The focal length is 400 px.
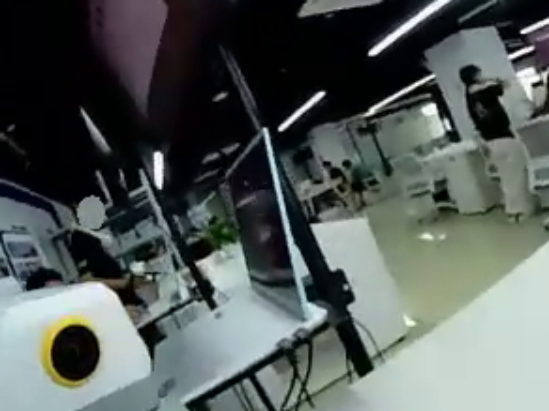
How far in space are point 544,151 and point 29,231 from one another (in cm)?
511.8

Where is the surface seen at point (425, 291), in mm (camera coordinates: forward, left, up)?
(2584, -1057, -595)

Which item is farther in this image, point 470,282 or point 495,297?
point 470,282

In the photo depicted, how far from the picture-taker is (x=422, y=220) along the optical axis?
4.547 metres

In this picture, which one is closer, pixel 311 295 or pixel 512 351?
pixel 512 351

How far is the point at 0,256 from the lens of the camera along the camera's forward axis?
3033 mm

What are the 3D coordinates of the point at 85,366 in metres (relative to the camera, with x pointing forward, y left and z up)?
(0.130, 0.075, -0.058)

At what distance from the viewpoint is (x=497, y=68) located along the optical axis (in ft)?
15.869

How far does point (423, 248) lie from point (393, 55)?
123.84 inches

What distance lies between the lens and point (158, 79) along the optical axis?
60.8cm

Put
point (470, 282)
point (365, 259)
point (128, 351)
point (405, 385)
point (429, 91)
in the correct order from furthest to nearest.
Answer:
point (429, 91) → point (470, 282) → point (365, 259) → point (405, 385) → point (128, 351)

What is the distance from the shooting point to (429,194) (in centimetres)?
448.4

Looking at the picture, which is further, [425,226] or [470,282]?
[425,226]

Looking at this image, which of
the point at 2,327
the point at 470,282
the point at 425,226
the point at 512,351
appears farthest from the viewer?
the point at 425,226

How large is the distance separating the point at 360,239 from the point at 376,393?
5.174ft

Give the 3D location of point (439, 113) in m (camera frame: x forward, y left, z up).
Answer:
(5.065, -2.217, 1.339)

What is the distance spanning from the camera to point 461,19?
4.870m

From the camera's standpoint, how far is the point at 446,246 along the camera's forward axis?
335.2 cm

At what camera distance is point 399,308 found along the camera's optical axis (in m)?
2.073

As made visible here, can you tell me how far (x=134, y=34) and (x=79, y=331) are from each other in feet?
1.855

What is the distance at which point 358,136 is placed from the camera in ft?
17.247

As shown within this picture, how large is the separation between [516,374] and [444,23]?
5.845 metres

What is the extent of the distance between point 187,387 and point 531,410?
415 millimetres
